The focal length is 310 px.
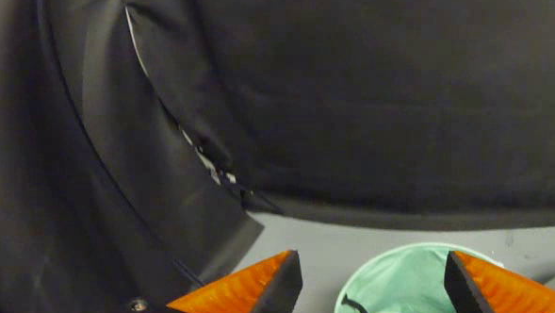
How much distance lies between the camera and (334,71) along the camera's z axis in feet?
2.19

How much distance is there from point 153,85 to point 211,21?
24.3cm

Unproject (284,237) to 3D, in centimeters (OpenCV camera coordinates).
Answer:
(1.0, 31.9, 103.0)

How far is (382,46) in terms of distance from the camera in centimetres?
58.6

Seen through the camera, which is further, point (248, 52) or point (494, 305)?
point (248, 52)

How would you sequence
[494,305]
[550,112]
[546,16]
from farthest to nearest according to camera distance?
[550,112] > [546,16] > [494,305]

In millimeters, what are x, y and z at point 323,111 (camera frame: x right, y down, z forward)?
(116, -129, 755)

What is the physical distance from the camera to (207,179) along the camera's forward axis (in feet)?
3.18

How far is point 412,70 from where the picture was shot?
598 mm

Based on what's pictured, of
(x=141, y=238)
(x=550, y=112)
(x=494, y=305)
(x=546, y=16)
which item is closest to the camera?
(x=494, y=305)

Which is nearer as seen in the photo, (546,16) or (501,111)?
(546,16)

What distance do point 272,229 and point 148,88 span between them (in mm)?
671

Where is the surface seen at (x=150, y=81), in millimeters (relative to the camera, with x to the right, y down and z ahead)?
(-355, -207, 739)

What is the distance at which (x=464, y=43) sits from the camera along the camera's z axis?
51.1 centimetres

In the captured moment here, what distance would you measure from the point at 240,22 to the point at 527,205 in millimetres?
1101

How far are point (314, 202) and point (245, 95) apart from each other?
468mm

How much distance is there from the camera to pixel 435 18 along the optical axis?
49.8 centimetres

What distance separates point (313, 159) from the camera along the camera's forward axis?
2.881ft

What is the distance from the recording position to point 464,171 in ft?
2.42

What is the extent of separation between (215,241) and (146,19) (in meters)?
0.80

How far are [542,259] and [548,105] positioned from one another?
2.061 feet

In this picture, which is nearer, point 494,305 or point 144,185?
point 494,305

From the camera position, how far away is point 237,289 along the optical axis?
0.400 feet
